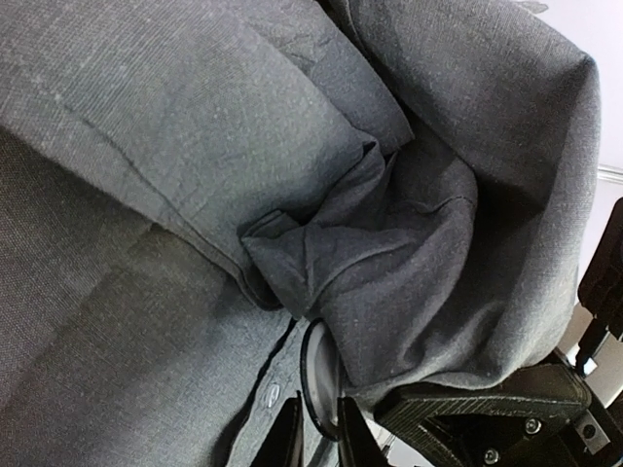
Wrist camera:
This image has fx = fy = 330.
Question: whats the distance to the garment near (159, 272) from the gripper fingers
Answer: 63 mm

